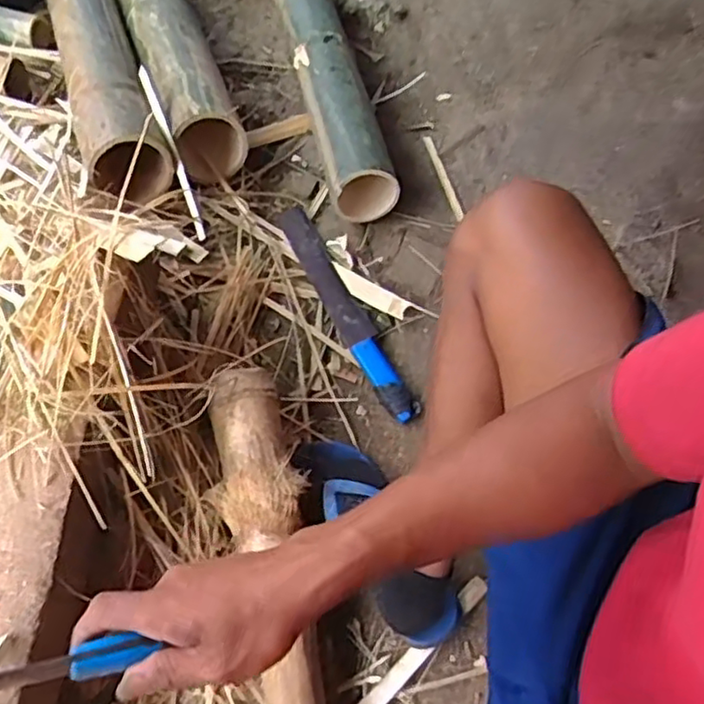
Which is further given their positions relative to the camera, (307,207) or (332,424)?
(307,207)

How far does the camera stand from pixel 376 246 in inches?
40.69

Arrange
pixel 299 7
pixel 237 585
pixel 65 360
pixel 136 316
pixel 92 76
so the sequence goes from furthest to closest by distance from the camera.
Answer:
1. pixel 299 7
2. pixel 92 76
3. pixel 136 316
4. pixel 65 360
5. pixel 237 585

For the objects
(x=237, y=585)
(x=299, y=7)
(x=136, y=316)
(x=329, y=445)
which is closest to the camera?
(x=237, y=585)

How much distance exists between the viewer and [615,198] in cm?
109.0

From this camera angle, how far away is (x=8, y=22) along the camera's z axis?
1.199 meters

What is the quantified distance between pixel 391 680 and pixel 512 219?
1.691 feet

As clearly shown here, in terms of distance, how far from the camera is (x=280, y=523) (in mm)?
718

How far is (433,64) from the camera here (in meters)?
1.273

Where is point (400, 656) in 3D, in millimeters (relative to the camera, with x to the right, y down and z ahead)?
(54, 344, 746)

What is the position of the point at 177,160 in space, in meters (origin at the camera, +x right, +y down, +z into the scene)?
(-0.248, -0.271, 0.932)

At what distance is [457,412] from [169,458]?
34.4cm

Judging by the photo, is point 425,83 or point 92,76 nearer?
point 92,76

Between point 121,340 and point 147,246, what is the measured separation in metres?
0.102

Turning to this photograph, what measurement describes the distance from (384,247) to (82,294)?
49.7cm

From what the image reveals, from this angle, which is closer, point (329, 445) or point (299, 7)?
point (329, 445)

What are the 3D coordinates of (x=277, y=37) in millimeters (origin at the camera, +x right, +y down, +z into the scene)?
(-147, -611, 1301)

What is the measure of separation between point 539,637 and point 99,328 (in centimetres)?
50.3

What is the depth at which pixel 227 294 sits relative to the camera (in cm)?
91.4

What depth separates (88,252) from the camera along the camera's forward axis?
687 mm

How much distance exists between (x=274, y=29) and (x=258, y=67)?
0.134 m

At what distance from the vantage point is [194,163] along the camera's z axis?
100.0cm

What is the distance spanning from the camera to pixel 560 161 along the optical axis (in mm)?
1134
